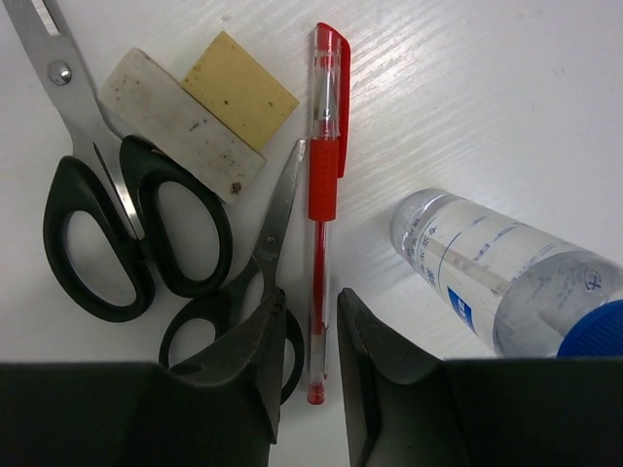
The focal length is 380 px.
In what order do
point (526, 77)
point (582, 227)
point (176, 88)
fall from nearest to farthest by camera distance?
point (176, 88)
point (526, 77)
point (582, 227)

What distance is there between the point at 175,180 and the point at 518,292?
0.110m

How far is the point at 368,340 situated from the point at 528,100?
116mm

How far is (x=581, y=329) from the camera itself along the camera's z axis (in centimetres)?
6.8

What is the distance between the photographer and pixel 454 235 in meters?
0.110

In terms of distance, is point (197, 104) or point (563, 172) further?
point (563, 172)

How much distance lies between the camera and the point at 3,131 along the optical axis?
4.99 inches

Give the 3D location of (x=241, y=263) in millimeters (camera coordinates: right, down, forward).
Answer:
(-29, 11, 149)

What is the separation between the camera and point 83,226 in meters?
0.138

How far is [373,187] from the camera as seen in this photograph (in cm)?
14.8

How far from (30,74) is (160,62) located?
4.1 cm

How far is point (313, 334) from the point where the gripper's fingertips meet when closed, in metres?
0.022

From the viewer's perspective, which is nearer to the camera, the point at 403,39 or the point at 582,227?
the point at 403,39

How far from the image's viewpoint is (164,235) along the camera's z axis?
0.459ft

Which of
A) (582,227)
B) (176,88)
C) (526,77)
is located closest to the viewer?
(176,88)

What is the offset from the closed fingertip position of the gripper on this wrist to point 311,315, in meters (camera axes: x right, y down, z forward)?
(0.000, 0.010, 0.011)

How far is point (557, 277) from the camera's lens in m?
0.076

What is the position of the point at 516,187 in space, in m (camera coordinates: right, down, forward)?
(0.082, -0.020, 0.155)

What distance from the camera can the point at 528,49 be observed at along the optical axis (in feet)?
0.457

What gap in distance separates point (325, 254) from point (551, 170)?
98 millimetres

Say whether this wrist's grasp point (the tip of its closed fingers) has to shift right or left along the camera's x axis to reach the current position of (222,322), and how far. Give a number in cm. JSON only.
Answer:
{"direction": "left", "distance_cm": 3.6}

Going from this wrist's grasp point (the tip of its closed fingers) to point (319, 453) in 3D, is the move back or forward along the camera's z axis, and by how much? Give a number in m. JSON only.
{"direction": "forward", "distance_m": 0.035}

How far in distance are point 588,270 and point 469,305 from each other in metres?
0.027

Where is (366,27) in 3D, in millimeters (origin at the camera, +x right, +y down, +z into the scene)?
(17, -72, 131)

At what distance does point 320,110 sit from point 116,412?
0.394 ft

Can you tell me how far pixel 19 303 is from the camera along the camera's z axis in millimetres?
144

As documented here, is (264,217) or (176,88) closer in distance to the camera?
(176,88)
